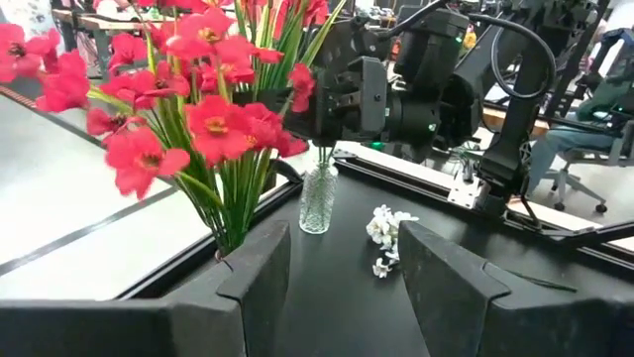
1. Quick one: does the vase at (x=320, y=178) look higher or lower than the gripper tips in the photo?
higher
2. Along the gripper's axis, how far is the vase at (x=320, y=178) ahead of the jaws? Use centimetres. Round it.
around 39 cm
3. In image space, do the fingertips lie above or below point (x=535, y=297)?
above
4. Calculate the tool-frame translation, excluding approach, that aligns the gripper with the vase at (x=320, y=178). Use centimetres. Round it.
1 cm left / 12 cm down
